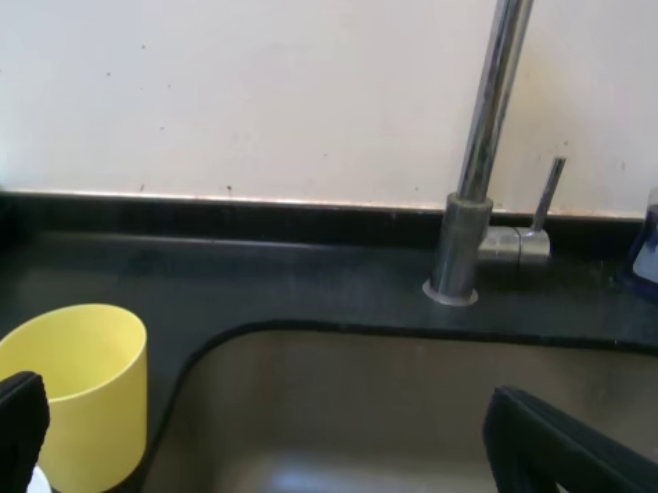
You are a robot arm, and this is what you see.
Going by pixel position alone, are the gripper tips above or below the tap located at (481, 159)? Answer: In the picture, the gripper tips are below the tap located at (481, 159).
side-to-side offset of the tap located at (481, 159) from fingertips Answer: Probably 6 inches right.
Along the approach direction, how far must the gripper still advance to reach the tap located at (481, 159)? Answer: About 11 inches.
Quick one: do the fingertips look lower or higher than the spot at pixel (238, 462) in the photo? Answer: The fingertips are higher in the photo.
